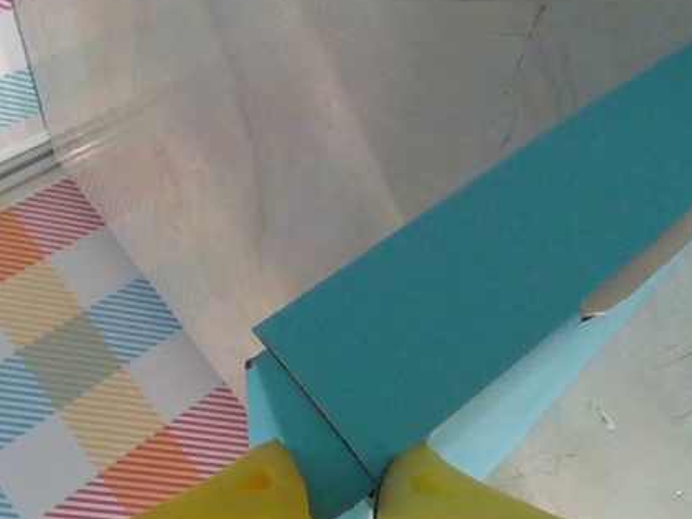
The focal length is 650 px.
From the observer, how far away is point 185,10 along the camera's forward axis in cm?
33.6

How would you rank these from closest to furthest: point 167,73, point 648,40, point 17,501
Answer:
point 648,40, point 167,73, point 17,501

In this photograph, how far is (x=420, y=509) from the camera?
7.3 centimetres

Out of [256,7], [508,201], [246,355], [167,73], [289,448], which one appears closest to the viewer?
[289,448]

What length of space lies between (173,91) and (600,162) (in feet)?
1.083

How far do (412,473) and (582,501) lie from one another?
0.827ft

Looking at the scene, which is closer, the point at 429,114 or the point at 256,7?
the point at 429,114

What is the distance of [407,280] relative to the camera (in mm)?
111

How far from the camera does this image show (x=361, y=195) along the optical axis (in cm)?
30.2

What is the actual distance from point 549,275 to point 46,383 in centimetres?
75.3

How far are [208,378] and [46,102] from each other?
36.7 centimetres

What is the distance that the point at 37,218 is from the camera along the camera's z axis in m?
0.824

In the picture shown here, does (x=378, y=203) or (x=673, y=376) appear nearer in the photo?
(x=673, y=376)

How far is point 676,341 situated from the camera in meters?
0.206

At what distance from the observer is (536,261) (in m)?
0.115

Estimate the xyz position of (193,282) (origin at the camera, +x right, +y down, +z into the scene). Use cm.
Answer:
(-14.5, 2.2, 61.3)

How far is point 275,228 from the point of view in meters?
0.397

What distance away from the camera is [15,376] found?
741 mm

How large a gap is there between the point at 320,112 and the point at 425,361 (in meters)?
0.207

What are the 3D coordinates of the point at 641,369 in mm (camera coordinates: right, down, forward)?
(102, 38, 226)

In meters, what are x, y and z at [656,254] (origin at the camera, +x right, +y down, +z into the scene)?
(0.058, -0.001, 0.121)

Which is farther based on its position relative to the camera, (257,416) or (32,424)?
(32,424)

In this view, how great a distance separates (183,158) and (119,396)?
41.3 cm
